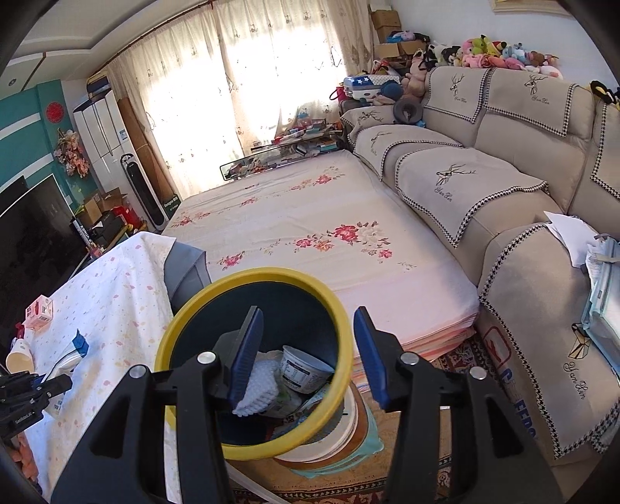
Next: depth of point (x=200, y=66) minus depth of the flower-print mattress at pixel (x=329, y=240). By about 65.0 centimeters.
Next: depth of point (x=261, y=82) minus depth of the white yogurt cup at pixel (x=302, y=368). By about 171.4 centimeters.
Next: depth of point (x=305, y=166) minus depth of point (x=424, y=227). By about 102.0 centimeters.
